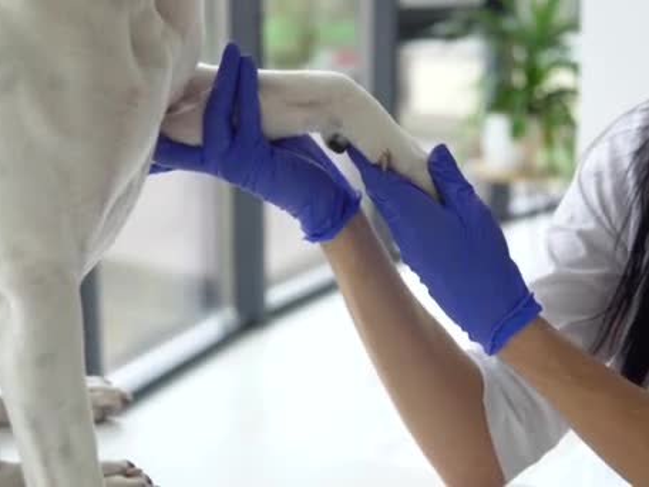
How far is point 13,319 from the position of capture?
0.75 meters

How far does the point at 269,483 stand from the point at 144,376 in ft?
5.87

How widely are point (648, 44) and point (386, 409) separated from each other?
46.4 inches

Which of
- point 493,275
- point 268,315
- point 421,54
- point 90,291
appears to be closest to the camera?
point 493,275

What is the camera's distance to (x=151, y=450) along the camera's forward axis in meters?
1.25

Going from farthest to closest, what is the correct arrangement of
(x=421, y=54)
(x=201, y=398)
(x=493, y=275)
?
(x=421, y=54) > (x=201, y=398) > (x=493, y=275)

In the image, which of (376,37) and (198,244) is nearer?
(198,244)

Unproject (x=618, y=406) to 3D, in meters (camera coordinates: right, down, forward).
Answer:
(0.29, 0.16, 1.07)

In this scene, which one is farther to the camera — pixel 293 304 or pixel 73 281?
pixel 293 304

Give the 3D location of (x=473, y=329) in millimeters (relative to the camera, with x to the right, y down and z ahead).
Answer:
(156, 90, 1123)

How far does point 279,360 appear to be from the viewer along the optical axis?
3.15 metres

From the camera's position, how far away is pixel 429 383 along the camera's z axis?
4.06 ft

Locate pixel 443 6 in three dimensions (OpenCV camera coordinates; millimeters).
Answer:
(486, -969, 4379)

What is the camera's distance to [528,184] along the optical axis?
176 inches

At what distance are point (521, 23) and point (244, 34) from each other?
1.34 meters

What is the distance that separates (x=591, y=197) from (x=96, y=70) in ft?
2.43

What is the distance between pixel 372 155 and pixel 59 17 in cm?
41

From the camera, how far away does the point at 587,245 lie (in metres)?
1.31

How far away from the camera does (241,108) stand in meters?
1.05

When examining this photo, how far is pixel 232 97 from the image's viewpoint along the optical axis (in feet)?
3.39

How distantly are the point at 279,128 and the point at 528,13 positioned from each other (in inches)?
124

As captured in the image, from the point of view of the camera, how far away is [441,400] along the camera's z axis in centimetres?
124

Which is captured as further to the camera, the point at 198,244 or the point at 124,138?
the point at 198,244
